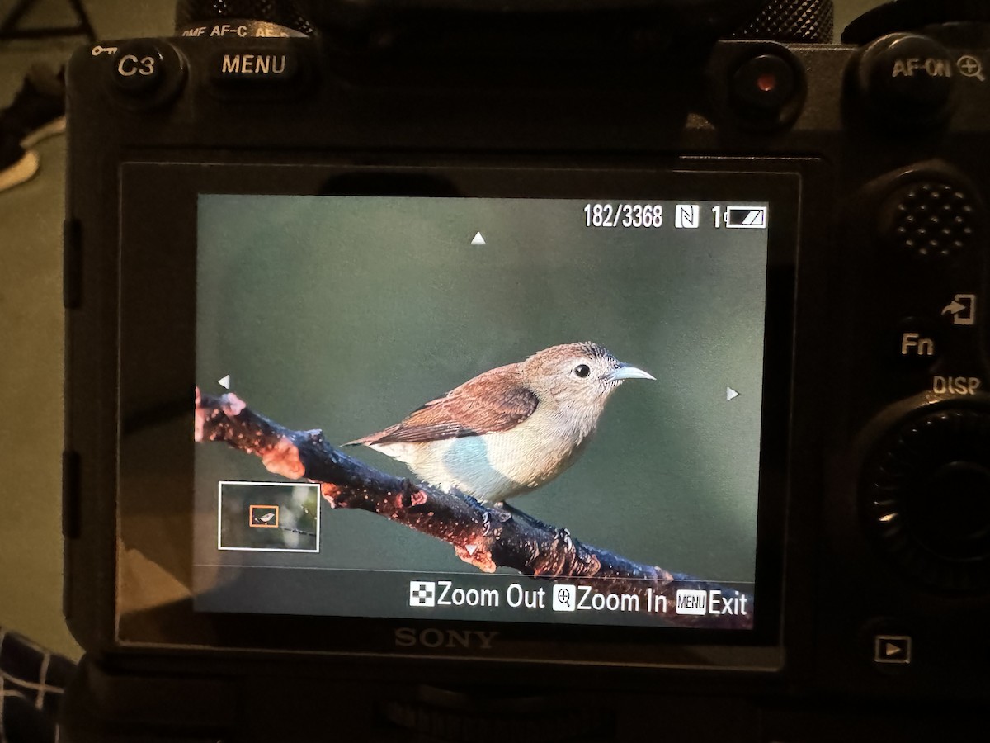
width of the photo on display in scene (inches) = 2.4
